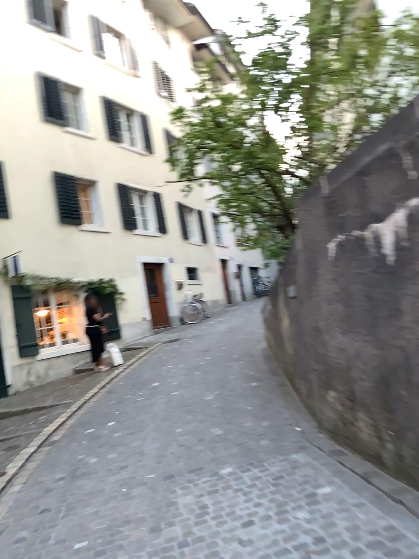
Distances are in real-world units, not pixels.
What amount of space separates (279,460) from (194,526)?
1.02m

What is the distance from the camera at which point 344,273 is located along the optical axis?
3.60m

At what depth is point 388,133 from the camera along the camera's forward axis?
9.63 feet

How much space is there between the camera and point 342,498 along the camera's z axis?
2932 millimetres

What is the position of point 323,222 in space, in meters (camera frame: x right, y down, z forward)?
(0.97, -0.43, 3.94)

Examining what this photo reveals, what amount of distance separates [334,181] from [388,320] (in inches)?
50.9

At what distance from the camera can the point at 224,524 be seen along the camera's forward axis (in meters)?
2.89

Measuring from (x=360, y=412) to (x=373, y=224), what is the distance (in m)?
1.38

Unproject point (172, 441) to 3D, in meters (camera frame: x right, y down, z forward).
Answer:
(-0.37, 1.71, 4.75)

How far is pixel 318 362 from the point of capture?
4.21 meters

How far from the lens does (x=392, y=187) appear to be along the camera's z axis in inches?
114

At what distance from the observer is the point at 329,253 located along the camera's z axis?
12.7 ft

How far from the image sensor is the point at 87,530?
315cm

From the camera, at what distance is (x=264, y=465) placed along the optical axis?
3.69 meters

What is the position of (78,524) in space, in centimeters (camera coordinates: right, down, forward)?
(-92, 177, 328)

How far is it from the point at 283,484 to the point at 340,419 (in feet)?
2.51
